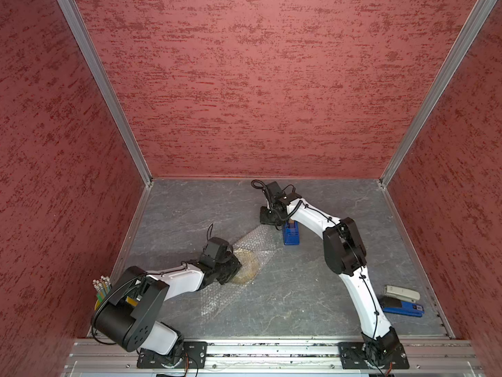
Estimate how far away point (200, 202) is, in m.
1.146
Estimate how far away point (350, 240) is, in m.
0.678
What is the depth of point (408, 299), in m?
0.851
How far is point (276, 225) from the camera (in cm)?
97.7
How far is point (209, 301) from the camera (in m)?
0.855
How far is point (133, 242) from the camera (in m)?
1.017
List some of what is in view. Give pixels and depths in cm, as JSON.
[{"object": "bundle of pencils", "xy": [102, 285], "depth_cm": 71.5}, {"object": "blue stapler", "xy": [407, 308], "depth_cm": 81.9}]
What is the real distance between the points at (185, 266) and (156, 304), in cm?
18.7
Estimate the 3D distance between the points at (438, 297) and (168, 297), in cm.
95.7
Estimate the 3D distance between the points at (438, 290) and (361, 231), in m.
0.336
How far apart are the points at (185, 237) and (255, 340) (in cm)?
46.8
